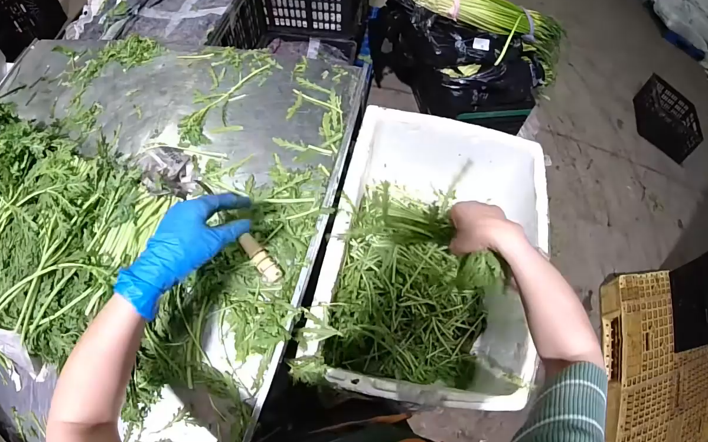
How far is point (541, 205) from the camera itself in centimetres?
72.9

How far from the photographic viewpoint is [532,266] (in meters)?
0.37

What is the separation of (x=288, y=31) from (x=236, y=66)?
0.66m

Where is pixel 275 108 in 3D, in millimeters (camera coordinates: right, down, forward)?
(-148, -216, 662)

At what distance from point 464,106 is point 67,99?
1.25 m

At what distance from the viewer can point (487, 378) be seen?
72.5 centimetres

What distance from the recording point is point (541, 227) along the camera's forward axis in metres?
0.71

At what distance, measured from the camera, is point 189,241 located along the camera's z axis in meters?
0.32

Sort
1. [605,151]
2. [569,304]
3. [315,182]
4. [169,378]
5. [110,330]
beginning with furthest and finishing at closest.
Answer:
1. [605,151]
2. [315,182]
3. [169,378]
4. [569,304]
5. [110,330]

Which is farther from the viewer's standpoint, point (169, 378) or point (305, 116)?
point (305, 116)

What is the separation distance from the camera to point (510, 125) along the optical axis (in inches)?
54.60

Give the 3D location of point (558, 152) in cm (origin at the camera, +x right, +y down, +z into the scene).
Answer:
(110.1, -32.3, 167.8)

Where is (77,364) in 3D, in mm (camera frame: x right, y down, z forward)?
(-239, 140, 237)

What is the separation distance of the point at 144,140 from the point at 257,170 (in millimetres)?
250

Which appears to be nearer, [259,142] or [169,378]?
[169,378]

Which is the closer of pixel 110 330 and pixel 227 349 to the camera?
pixel 110 330

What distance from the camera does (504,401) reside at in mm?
562

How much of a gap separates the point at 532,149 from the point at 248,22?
0.97 m

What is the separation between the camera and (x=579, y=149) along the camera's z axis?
1.68 m

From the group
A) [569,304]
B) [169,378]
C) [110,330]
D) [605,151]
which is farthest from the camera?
[605,151]

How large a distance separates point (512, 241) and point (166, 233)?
370mm

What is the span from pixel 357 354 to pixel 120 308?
2.060ft

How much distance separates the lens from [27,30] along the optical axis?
159.8 cm
